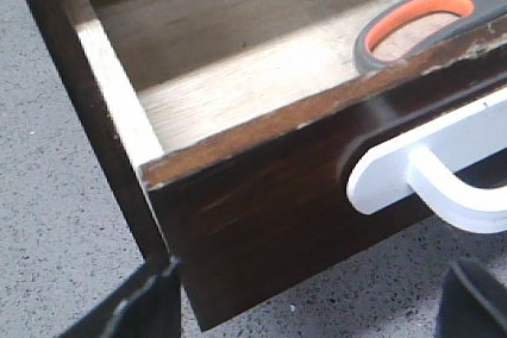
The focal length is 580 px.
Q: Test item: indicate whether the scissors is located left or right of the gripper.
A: right
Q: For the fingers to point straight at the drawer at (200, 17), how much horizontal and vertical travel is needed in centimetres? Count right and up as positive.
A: [-5.5, 1.9]
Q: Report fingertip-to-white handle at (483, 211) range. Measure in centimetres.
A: 6.9
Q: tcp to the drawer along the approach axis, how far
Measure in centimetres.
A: 21.6
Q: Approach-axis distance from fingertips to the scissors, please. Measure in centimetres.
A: 20.0
